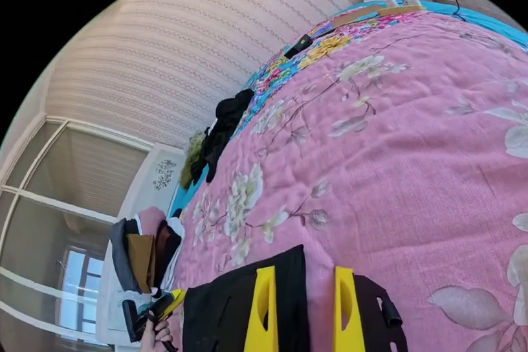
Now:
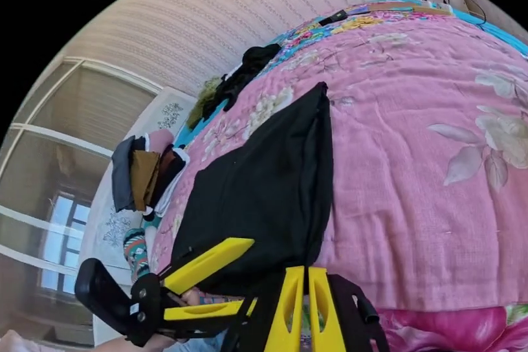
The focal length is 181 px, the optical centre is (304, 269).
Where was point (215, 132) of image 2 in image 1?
[202, 209]
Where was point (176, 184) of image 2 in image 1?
[176, 261]
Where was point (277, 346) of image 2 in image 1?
moved
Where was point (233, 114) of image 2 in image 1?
[214, 191]
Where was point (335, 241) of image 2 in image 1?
out of view
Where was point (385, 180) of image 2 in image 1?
out of view
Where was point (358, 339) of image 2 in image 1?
on the gripper
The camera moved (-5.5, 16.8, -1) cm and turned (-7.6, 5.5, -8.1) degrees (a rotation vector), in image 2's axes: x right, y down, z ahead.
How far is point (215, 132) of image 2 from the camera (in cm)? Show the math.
Match in image 1: (202, 209)
Lens distortion: too large to triangulate
Estimated depth ≈ 51.8 cm
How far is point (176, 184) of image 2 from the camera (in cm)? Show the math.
Match in image 1: (176, 261)
Lens distortion: too large to triangulate
Estimated depth ≈ 64.9 cm
